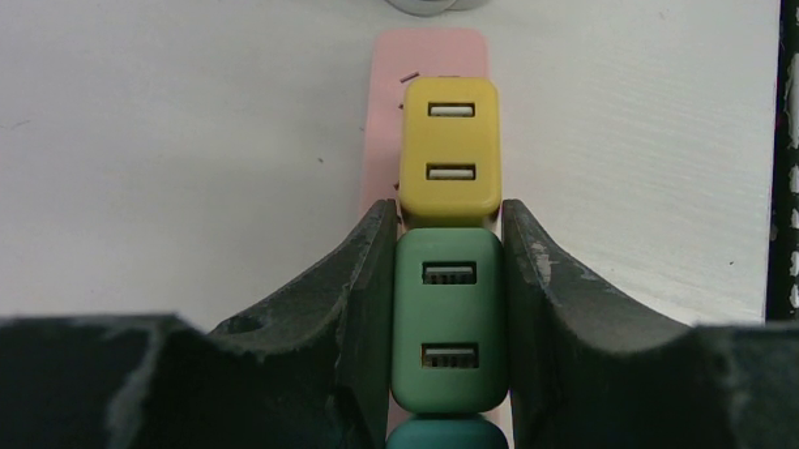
Question: How far is the yellow plug at x=452, y=110 from me, looking through this camera? (Unit: centimetres)
Answer: 15.0 cm

